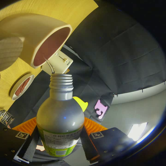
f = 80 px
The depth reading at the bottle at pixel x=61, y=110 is 7.5 cm.
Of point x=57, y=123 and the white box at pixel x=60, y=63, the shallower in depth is point x=57, y=123.
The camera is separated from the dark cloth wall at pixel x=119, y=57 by 88.3 cm.
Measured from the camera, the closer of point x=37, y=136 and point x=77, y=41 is point x=37, y=136.
